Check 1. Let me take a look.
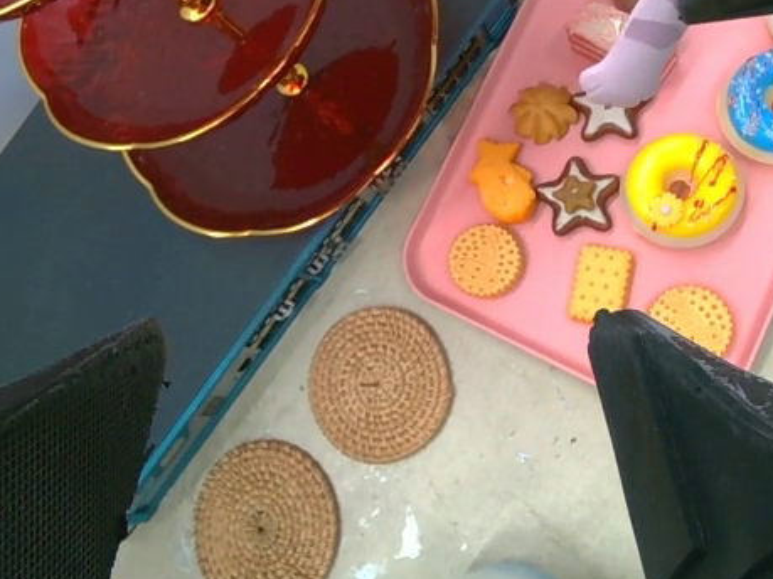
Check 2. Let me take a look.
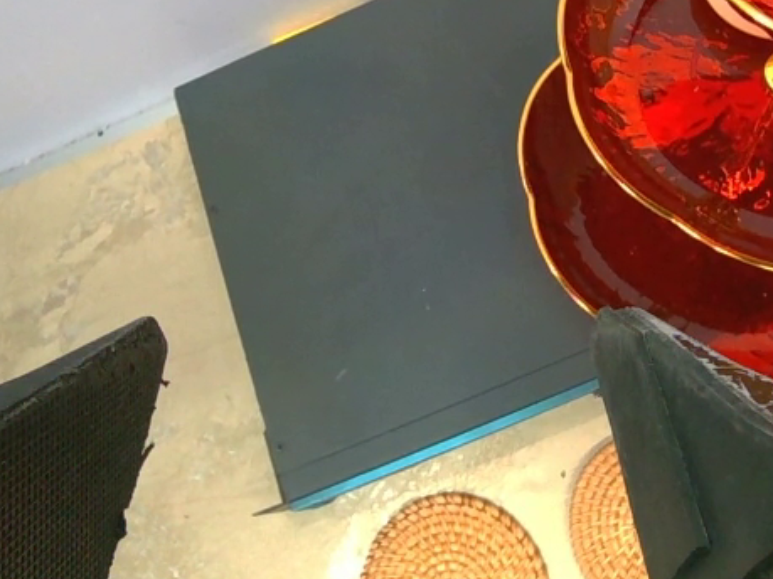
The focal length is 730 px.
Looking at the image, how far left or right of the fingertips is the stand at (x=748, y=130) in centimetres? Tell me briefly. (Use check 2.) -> 13.6 centimeters right, roughly.
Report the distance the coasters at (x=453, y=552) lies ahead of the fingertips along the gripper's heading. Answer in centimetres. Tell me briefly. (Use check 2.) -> About 4.6 centimeters along the axis.
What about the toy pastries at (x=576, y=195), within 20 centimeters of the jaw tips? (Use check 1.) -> No
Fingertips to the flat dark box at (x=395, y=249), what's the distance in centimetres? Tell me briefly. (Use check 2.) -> 28.2 centimeters from the fingertips.
